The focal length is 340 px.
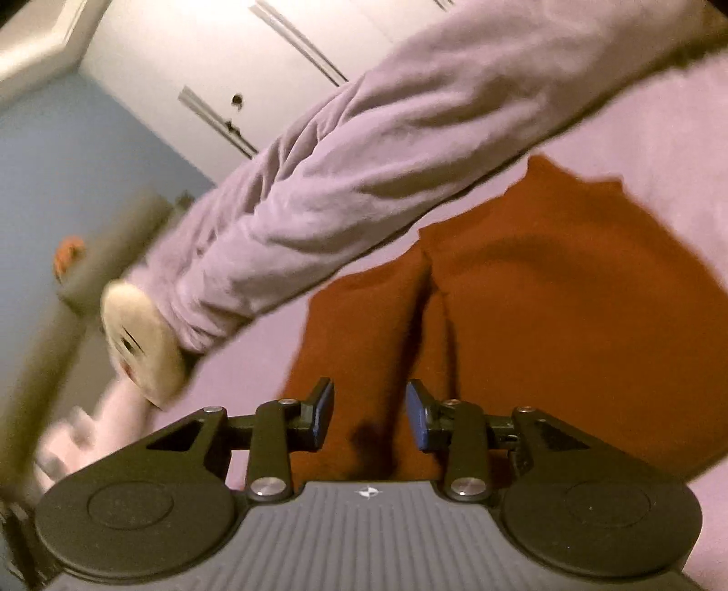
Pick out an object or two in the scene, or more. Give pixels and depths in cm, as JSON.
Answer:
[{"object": "garment", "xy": [545, 309], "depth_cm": 17.5}, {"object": "yellow plush toy", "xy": [141, 346], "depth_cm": 55.5}]

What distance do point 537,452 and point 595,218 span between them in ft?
0.595

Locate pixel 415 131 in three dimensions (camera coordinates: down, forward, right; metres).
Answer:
(-0.189, 0.327, 0.049)

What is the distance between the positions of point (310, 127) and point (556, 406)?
52.5 centimetres

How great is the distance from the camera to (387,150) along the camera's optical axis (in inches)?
13.60

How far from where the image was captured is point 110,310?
1.816 feet

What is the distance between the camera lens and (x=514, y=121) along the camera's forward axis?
0.891 ft

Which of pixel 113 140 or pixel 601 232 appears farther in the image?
pixel 113 140

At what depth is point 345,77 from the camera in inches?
66.19

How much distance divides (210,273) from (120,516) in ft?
1.799

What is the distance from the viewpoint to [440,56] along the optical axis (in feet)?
0.916

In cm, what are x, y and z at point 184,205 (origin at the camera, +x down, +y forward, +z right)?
(-67.7, 193.4, -122.9)

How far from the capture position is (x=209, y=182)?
2.261 m

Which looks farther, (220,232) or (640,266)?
(220,232)

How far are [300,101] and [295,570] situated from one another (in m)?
2.249

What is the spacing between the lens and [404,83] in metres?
0.320

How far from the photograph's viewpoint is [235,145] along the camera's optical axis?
2.042 m

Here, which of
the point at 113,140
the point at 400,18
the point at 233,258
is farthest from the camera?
the point at 113,140
